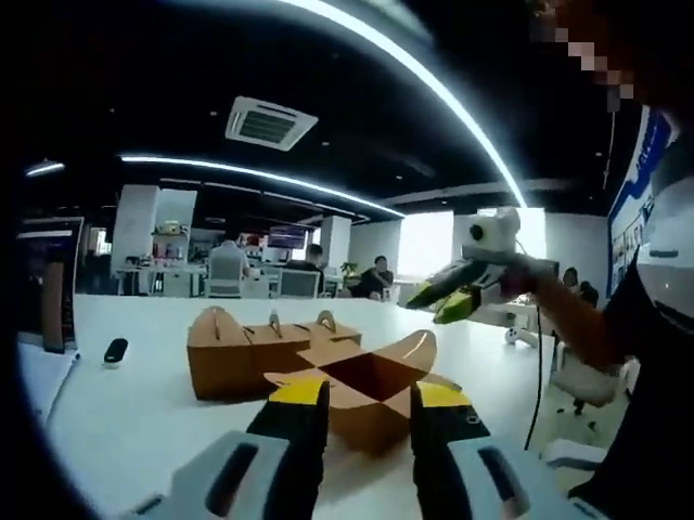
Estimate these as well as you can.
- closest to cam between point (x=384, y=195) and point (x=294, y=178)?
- It looks like point (x=294, y=178) is nearer.
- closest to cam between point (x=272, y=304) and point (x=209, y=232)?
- It looks like point (x=272, y=304) is nearer.
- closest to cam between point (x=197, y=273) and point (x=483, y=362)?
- It looks like point (x=483, y=362) is nearer.
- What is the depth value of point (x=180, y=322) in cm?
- That's 49 cm.
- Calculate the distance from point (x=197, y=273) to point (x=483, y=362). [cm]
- 326 cm
